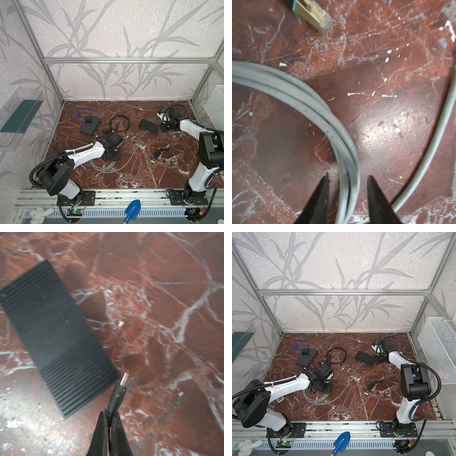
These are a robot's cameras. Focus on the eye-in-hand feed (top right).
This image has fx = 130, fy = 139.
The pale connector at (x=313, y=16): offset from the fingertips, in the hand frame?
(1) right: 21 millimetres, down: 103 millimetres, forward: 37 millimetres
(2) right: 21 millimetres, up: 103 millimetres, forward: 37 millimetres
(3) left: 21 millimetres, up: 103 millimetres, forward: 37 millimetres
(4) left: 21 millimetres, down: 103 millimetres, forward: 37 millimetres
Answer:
3
